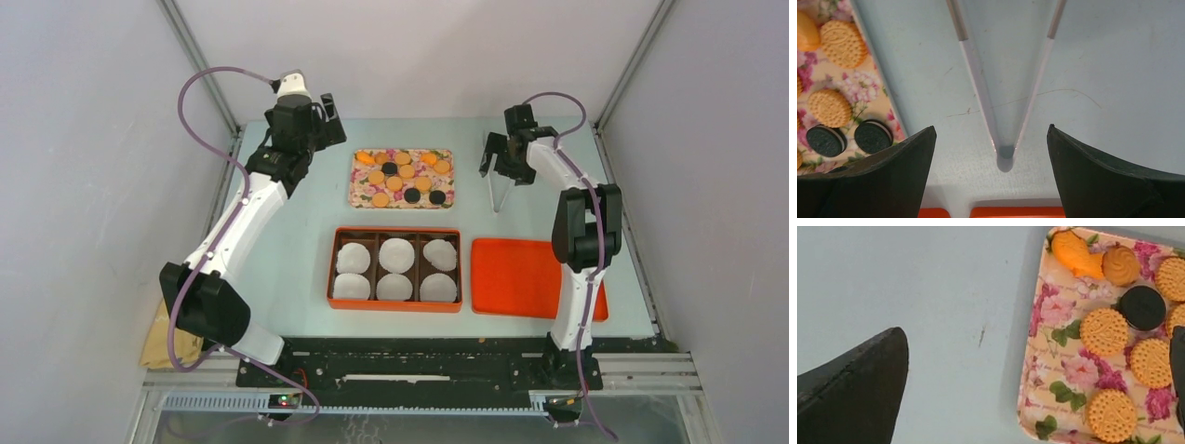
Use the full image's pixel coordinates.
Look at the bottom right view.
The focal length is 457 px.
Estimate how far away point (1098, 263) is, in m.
0.47
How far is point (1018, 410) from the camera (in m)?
0.41
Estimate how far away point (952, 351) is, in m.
0.42
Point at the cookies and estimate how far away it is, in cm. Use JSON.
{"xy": [1150, 361], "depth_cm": 44.1}
